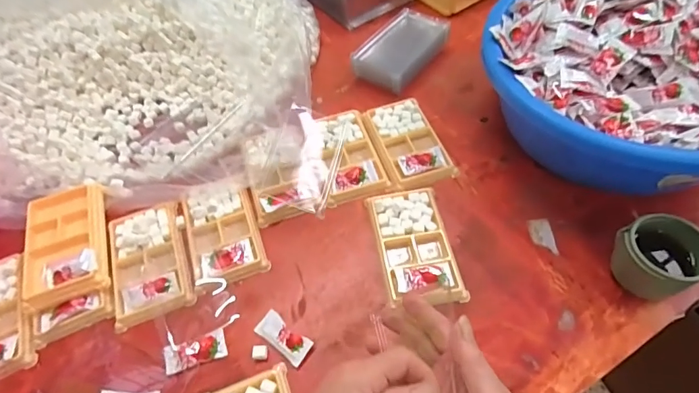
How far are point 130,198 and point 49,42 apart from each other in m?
0.277

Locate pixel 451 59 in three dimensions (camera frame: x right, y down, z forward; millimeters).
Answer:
(151, -202, 627)

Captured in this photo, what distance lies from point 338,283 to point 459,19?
1.581ft

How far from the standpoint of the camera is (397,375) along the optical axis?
275 millimetres

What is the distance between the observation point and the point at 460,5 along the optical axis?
2.246ft

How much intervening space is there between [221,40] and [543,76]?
1.431 feet

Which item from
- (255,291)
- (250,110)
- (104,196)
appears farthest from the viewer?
(250,110)

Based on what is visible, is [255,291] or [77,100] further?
[77,100]

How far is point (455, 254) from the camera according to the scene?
1.469 ft

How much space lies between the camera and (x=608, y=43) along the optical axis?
45.0 cm

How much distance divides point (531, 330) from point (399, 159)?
0.234m

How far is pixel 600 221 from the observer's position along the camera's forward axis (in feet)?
1.486

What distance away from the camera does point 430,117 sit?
56.5 centimetres

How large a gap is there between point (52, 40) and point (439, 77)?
55.0 cm

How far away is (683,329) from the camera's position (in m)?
0.662

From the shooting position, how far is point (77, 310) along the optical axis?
435 mm

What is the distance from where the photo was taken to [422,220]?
464mm

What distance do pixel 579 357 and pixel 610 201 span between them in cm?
18.6

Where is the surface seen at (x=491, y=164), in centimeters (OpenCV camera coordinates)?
(17.3, -3.9, 51.4)

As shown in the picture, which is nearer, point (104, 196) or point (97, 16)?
point (104, 196)

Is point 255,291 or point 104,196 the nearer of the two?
point 255,291

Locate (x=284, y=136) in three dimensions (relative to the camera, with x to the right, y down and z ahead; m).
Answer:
(-0.083, -0.077, 0.538)

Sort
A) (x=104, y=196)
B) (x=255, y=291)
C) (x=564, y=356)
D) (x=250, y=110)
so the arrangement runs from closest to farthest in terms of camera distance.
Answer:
(x=564, y=356)
(x=255, y=291)
(x=104, y=196)
(x=250, y=110)
